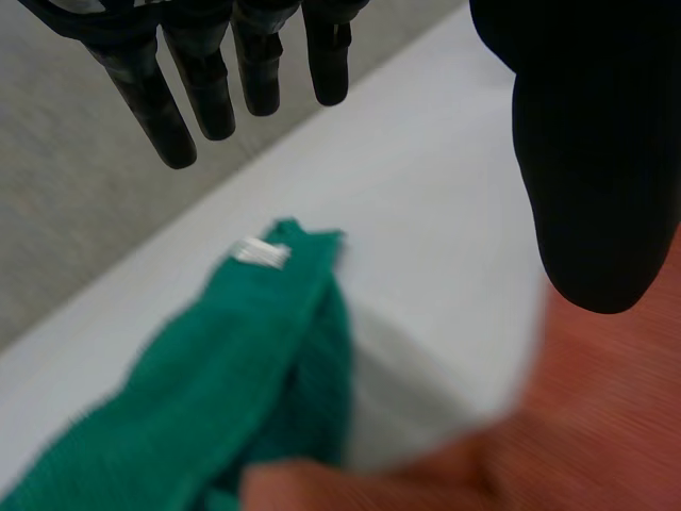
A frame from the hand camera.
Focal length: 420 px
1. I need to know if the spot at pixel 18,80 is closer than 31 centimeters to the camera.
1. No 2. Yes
1
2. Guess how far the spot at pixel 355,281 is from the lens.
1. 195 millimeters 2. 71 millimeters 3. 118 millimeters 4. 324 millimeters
4
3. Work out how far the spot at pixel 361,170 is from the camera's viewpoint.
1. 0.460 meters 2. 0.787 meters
1
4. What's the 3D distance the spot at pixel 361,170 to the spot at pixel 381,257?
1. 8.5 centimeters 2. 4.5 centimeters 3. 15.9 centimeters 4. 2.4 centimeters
3
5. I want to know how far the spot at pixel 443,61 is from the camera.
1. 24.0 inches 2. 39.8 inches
1
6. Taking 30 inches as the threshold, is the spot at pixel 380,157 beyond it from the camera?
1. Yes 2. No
2
